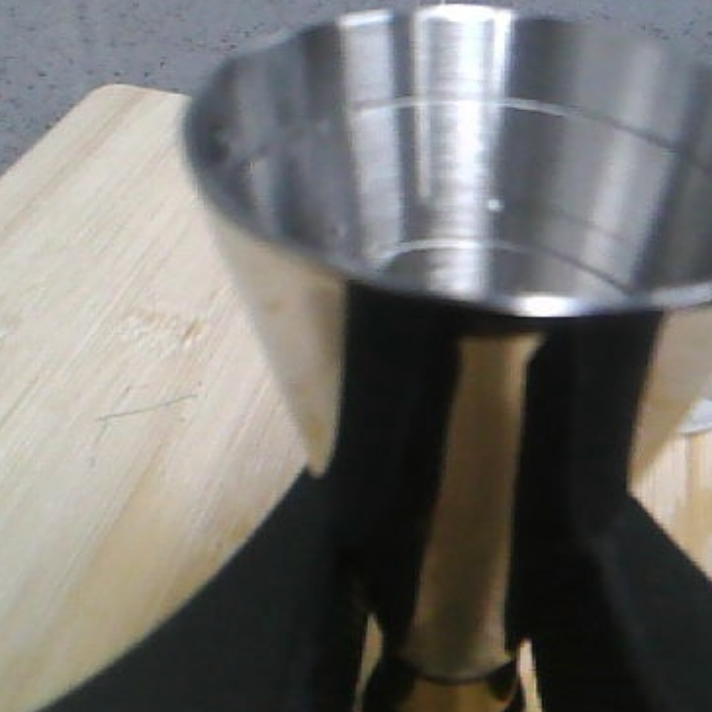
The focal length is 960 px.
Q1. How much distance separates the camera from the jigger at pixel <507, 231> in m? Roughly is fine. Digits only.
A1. 0.10

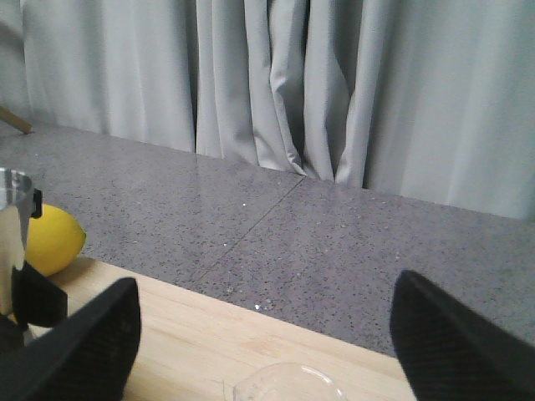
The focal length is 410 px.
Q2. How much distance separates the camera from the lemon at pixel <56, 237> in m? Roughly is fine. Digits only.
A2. 0.32

